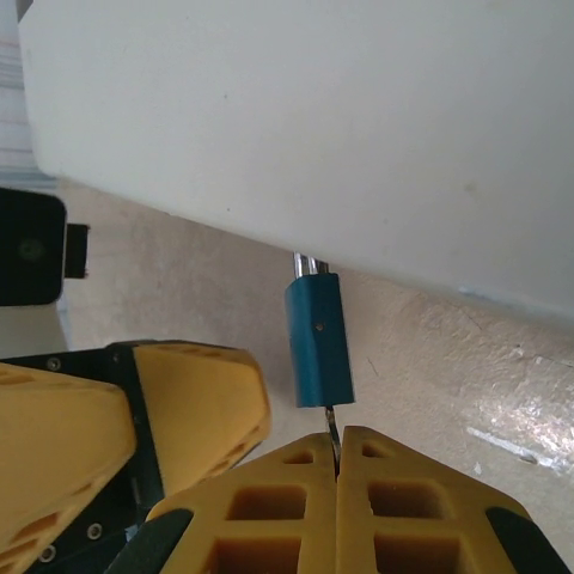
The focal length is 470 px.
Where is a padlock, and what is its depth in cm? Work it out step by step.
Location: (319, 337)
Opposite edges: (293, 365), (349, 359)
Size in pixels = sqrt((349 - 293)^2 + (365 - 359)^2) = 56 px
Real size: about 1.0 cm
Depth = focal length * real size / size in pixels = 470 * 1.0 / 56 = 8.4 cm
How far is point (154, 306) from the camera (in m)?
0.334
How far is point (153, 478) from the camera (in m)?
0.167
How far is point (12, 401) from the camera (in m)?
0.097
